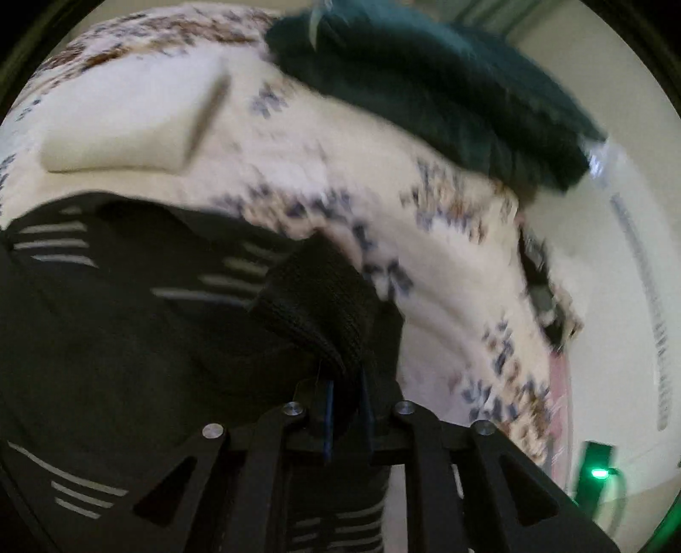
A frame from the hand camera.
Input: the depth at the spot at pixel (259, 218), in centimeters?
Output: approx. 23.9 centimeters
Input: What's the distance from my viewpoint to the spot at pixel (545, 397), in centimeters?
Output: approx. 37.5 centimeters
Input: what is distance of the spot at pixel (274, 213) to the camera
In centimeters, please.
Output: approx. 24.7 centimeters
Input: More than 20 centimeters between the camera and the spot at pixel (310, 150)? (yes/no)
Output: yes
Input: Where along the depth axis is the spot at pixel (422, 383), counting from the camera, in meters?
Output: approx. 0.251 meters
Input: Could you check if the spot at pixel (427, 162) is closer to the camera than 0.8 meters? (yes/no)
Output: yes
